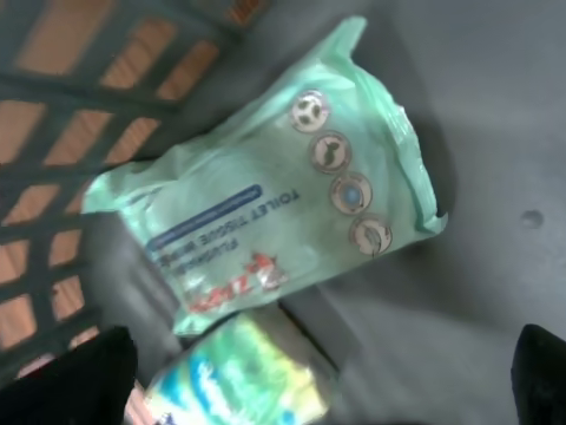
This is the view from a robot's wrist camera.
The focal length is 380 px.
Question: Seen from the camera, which is farther off, the point at column 356, row 220 or the point at column 405, row 293?
A. the point at column 405, row 293
B. the point at column 356, row 220
Answer: A.

Question: Checking: how far is the mint-green wipes pack at column 268, row 201 from my camera right now?
A. 3.4 inches
B. 5.1 inches
Answer: B.

Question: Estimate how far the point at column 435, row 226 lies from the mint-green wipes pack at column 268, row 201 in the physical scene.
A. 2.2 inches
B. 1.5 inches
Answer: A.

Question: The point at column 420, row 58 — depth?
A. 9.0 inches
B. 15.9 inches
C. 5.1 inches
D. 27.9 inches
Answer: C.

Question: the depth at the point at column 554, row 86?
A. 4.7 inches
B. 3.3 inches
Answer: A.

Question: Compared with the point at column 435, row 226, is the point at column 93, row 200 farther from the camera?
A. No
B. Yes
Answer: B.

